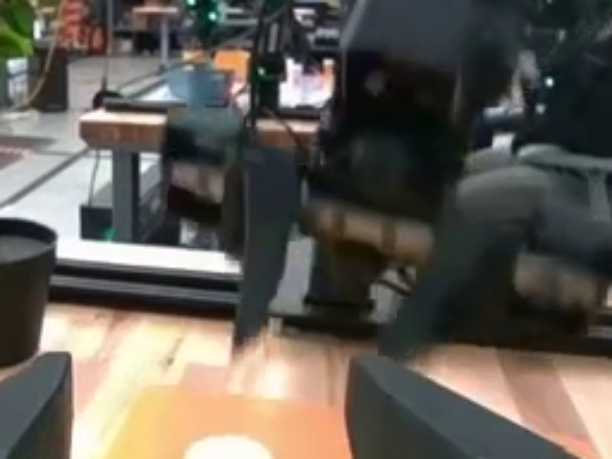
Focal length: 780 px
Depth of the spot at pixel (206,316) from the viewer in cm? 73.9
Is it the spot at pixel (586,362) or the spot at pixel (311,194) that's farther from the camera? spot at pixel (586,362)
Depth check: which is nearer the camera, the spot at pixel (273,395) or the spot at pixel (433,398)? spot at pixel (433,398)
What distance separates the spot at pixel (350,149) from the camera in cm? 31.6
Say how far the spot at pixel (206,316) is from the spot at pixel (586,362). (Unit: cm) 33.5
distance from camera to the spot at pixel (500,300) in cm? 32.2
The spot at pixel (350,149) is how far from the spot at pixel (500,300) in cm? 8.3
